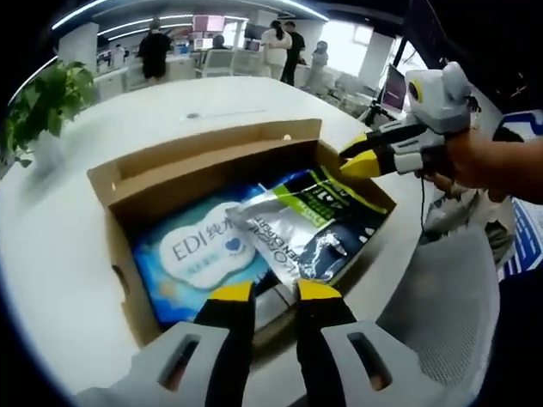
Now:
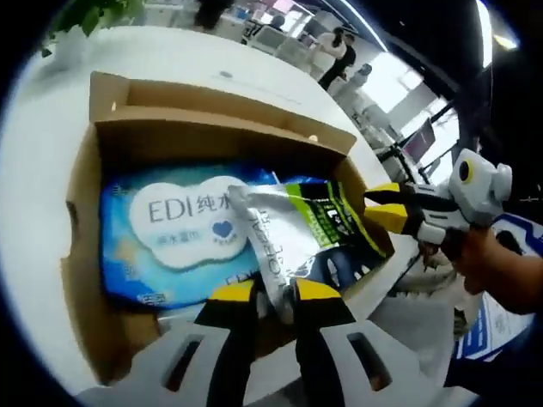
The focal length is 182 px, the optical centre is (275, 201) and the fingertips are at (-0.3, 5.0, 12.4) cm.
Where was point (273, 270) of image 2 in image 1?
[280, 260]
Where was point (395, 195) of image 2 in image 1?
[362, 144]
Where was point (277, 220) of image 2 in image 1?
[273, 220]
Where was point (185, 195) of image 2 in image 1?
[196, 230]
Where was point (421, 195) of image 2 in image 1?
[388, 132]
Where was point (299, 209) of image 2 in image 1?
[290, 204]
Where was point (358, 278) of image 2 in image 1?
[365, 241]
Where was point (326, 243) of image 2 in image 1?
[322, 222]
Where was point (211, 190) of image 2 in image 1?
[215, 218]
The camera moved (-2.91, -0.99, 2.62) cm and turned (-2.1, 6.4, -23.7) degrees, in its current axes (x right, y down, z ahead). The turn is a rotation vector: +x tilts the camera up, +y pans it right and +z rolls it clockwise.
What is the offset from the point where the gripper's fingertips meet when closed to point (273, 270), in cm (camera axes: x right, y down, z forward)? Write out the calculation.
Same point in image 1: (280, 260)
Lens distortion: small
With the camera's turn undone = (280, 260) rotated by (2.1, -6.4, 23.7) degrees = (237, 246)
Disparity in x = 237 - 273 = -36 px
Pixels from centre = 237 - 275 = -38 px
Depth = (focal length * move right - pixels from centre * move ahead) / disparity = (182 * (-2.91) - (-38) * 2.62) / (-36) = (-529.62 - (-99.56)) / (-36) = -430.06 / (-36) = 11.9 cm
Right of the camera ~ -0.2 cm
Down from the camera ~ 4.8 cm
Offset = (right, down, depth) - fingertips = (-0.2, 4.8, 11.9) - (-0.3, 5.0, 12.4) = (0.1, -0.2, -0.5) cm
Would closing now pinch that exact spot? yes
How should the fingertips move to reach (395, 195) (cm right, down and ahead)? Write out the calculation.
Same point in image 1: (362, 144)
Lens distortion: too large to triangulate
Depth ~ 18.4 cm
Right of the camera ~ 14.4 cm
Down from the camera ~ -0.7 cm
Offset = (right, down, depth) - fingertips = (14.4, -0.7, 18.4) - (-0.3, 5.0, 12.4) = (14.7, -5.7, 6.0) cm
Would closing now pinch that exact spot? no
